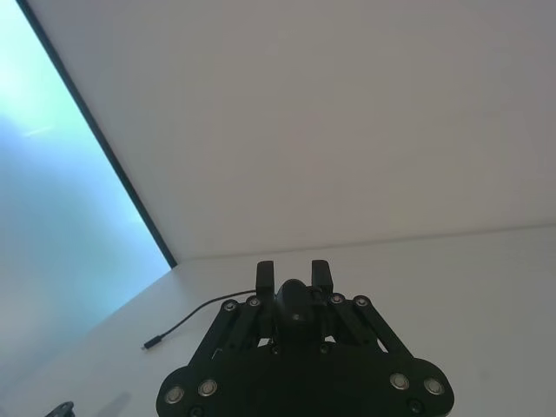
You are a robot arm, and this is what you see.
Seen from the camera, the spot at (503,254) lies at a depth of 45.6 centimeters.
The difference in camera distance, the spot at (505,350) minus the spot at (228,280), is -43.7 centimeters.
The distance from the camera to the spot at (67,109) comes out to 88.4 centimeters.
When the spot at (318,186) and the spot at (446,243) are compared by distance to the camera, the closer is the spot at (446,243).
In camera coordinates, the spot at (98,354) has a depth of 66.2 centimeters.
